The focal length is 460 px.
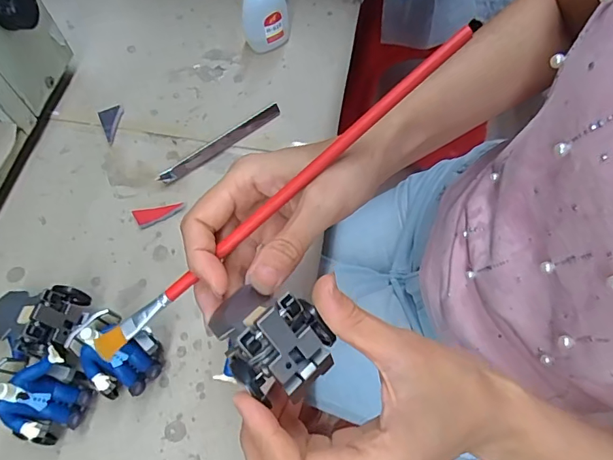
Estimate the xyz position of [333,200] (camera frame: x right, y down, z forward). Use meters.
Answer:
(0.014, -0.015, 0.235)

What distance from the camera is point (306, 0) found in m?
0.48

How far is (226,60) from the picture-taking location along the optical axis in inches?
17.71

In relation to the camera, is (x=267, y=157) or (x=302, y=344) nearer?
(x=302, y=344)

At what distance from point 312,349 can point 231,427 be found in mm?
147

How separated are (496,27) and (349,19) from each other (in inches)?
7.61

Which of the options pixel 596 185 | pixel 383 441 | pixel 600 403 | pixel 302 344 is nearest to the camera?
pixel 383 441

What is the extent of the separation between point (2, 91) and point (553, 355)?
448 mm

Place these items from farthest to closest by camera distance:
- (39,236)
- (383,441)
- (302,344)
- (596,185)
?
1. (39,236)
2. (596,185)
3. (302,344)
4. (383,441)

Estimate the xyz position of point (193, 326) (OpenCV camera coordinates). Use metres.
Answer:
(-0.085, 0.072, 0.341)

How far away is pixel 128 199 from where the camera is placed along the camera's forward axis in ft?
1.26

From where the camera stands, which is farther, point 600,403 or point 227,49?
point 227,49

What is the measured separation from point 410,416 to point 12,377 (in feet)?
0.79

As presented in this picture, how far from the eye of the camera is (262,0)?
40.9 centimetres

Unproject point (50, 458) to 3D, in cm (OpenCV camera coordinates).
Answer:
(-17.1, 15.3, 30.4)

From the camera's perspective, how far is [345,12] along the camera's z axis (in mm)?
484

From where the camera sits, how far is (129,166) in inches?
15.73

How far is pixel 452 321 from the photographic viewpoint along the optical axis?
38.5 cm

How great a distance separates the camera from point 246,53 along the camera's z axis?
1.487 feet

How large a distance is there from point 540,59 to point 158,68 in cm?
33.6

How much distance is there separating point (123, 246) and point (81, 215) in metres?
0.05

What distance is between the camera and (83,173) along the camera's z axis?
39.5 cm

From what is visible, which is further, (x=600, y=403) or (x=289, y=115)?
(x=289, y=115)
